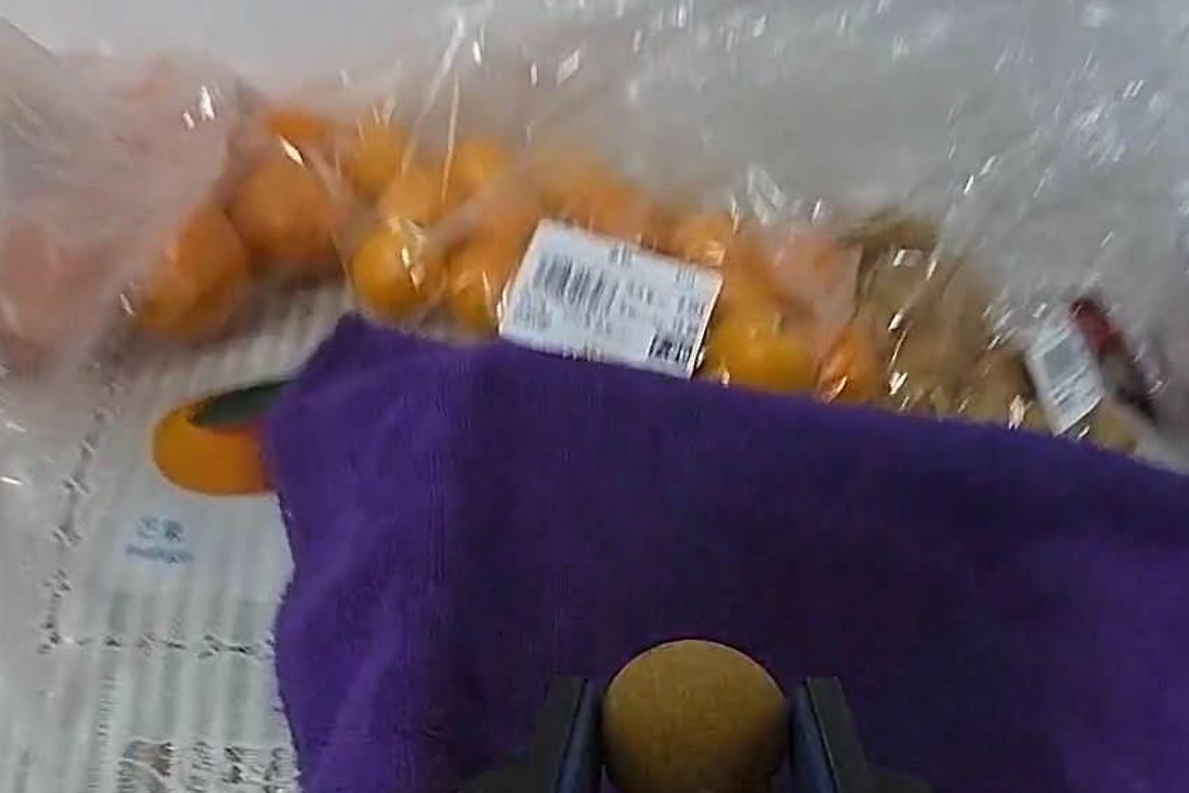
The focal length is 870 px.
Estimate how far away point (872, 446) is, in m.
0.23
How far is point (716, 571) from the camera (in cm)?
21.0
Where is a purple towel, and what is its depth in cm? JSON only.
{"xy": [849, 547], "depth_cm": 22.8}
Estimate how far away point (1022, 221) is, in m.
0.28
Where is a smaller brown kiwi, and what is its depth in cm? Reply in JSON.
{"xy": [693, 730], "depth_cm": 11.1}
